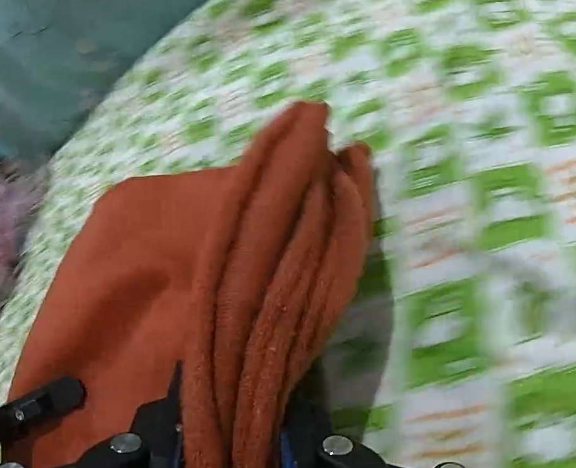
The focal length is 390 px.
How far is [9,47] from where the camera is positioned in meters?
0.395

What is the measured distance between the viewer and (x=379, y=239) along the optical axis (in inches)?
7.14

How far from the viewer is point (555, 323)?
0.370 feet

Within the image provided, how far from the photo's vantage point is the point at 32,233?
56.4 cm

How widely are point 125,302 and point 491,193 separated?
0.623ft

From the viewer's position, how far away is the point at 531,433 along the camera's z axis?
9.7 centimetres

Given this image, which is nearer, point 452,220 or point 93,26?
point 452,220

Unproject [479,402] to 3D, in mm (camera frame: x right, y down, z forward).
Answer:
(70, 56, 115)

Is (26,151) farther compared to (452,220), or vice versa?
(26,151)

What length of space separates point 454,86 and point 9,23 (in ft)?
1.731

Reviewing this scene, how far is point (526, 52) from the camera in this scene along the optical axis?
0.171 metres

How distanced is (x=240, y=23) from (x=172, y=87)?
0.114 metres

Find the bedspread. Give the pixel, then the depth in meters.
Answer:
(544, 172), 0.143 meters

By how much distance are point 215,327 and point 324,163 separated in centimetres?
7.6

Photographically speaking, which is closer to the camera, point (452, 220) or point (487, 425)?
point (487, 425)

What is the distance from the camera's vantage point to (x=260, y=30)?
13.81 inches

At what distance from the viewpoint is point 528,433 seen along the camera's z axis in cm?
9.8

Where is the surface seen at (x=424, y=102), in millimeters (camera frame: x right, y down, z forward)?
(81, -78, 209)
